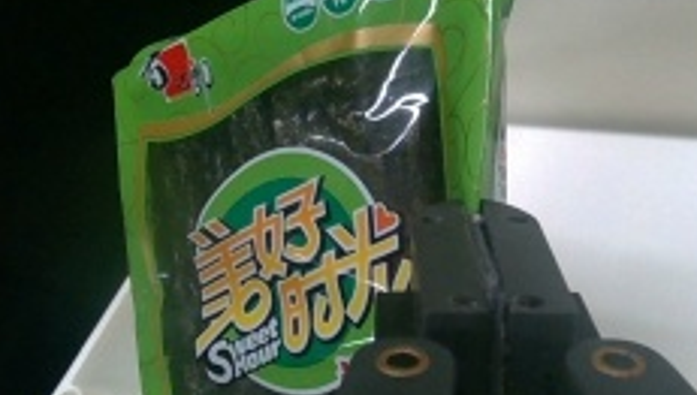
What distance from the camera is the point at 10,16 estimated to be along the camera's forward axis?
2.895 feet

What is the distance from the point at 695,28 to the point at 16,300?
0.968 meters

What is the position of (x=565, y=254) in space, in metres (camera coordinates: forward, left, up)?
(0.209, -0.071, -0.019)

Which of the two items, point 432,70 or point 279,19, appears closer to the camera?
point 432,70

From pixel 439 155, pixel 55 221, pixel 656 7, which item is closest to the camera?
pixel 439 155

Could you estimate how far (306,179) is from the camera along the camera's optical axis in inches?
5.78

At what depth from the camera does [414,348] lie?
7.3 cm

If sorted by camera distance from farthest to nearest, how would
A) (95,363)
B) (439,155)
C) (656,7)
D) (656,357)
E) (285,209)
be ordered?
(95,363) > (656,7) > (285,209) > (439,155) > (656,357)

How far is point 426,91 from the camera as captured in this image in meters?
0.129

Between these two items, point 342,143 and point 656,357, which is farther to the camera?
point 342,143

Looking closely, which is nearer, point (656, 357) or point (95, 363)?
point (656, 357)

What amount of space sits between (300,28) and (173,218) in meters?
0.059

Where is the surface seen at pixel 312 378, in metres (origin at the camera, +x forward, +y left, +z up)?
(0.136, 0.007, -0.037)

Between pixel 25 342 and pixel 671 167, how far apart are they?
96.6 centimetres

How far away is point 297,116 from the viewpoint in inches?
5.93

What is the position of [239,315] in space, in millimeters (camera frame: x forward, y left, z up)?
(155, 25, -27)

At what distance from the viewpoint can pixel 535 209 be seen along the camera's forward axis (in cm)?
22.5

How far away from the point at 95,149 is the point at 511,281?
3.198ft

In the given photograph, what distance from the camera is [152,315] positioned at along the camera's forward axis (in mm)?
173

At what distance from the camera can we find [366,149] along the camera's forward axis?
0.137 m

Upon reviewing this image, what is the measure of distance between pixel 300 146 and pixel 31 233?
905 mm

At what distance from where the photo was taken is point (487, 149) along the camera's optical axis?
0.120 m

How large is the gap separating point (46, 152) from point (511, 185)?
845 mm
